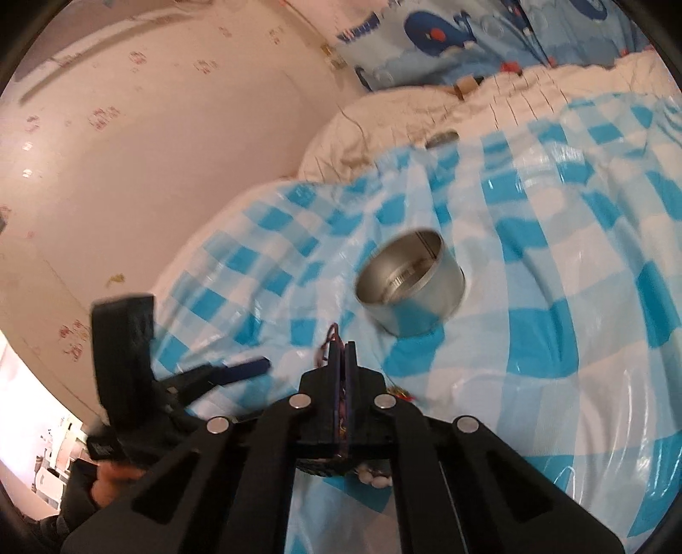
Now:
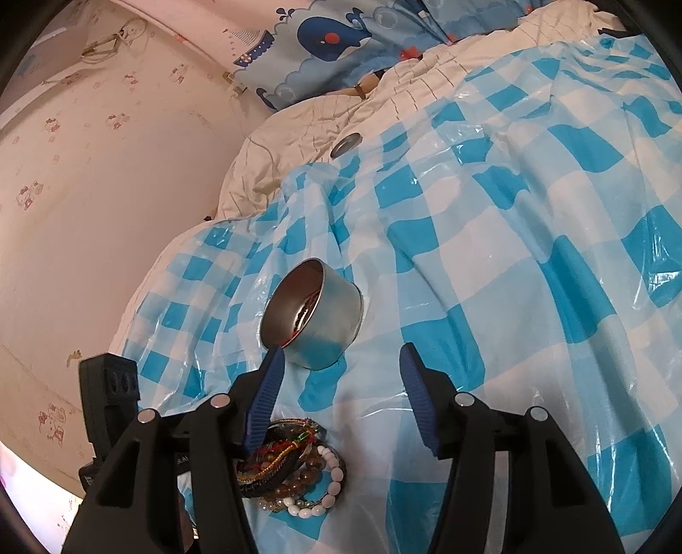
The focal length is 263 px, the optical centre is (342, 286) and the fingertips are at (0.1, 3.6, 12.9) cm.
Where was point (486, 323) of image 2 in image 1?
[586, 318]
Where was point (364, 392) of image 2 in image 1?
[467, 364]
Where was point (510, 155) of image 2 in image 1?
[609, 186]
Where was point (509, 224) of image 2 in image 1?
[609, 242]
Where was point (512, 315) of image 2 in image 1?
[608, 315]
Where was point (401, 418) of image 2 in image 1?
[503, 391]
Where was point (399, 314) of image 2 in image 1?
[507, 298]
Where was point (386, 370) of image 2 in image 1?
[494, 346]
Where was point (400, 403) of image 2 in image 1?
[504, 377]
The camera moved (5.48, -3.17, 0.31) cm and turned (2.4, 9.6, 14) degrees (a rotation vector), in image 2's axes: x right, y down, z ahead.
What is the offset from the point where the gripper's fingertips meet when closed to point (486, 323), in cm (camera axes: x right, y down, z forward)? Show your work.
Same point in image 1: (586, 318)
Lens distortion: too large to triangulate
Estimated depth: about 13.4 cm
Right of the camera: about 8.3 cm
Down from the camera: about 2.1 cm
From the fingertips = (right, down, depth) - fingertips = (8.3, 2.1, 13.4) - (0.1, 3.6, 12.9) = (8.2, -1.5, 0.5) cm
Between the fingers? no
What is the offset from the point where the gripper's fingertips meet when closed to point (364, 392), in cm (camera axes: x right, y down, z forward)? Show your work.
Same point in image 1: (467, 364)
Lens distortion: too large to triangulate
Estimated depth: about 17.5 cm
Right of the camera: about 1.6 cm
Down from the camera: about 7.5 cm
From the fingertips = (right, down, depth) - fingertips = (1.6, 7.5, 17.5) - (0.1, 3.6, 12.9) = (1.5, 3.9, 4.6) cm
Between the fingers? no
